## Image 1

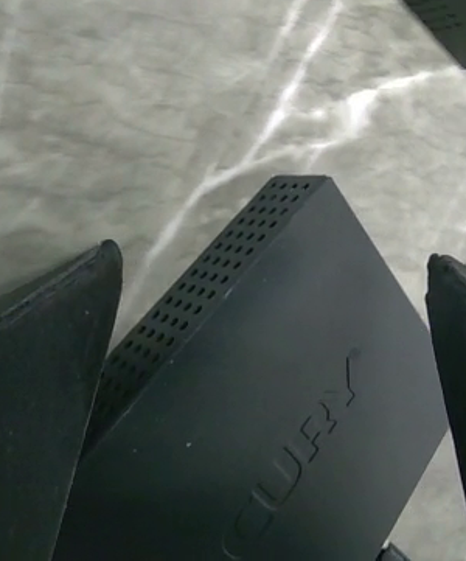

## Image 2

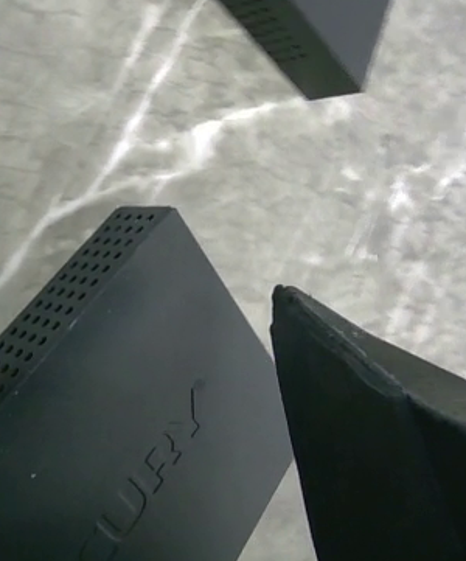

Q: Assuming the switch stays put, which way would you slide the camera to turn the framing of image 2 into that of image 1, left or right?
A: left
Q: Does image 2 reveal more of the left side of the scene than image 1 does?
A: no
